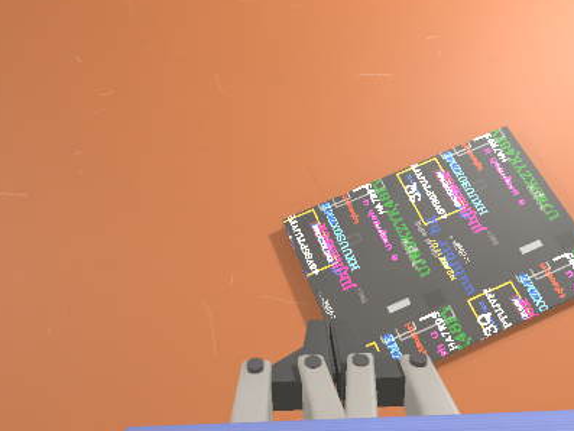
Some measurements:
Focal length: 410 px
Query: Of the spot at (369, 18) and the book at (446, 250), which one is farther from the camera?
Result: The spot at (369, 18).
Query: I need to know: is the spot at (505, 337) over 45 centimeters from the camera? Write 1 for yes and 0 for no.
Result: 0
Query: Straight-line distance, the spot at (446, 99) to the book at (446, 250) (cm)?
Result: 12.0 centimeters.
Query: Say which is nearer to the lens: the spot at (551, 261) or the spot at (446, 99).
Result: The spot at (551, 261).
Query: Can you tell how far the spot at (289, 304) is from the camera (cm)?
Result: 27.0 centimeters.
